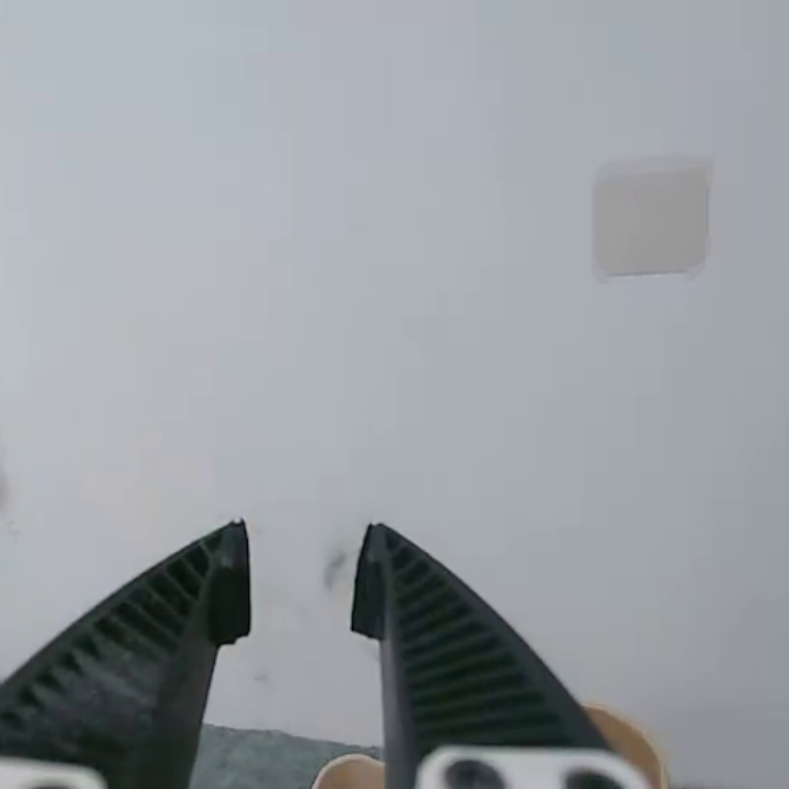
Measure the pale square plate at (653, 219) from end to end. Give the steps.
Physical size: about 6.3 cm
Edges: (651, 156), (651, 273)
Size in the image = 273 - 156 = 117 px
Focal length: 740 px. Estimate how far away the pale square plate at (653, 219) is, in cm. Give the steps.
Depth = focal length * physical size / size in the image = 740 * 6.3 / 117 = 39.8 cm
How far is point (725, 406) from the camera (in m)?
0.422
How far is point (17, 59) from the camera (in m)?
0.529
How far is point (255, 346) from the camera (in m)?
0.525
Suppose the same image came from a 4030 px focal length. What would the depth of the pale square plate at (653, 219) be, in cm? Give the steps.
Depth = focal length * physical size / size in the image = 4030 * 6.3 / 117 = 217.0 cm
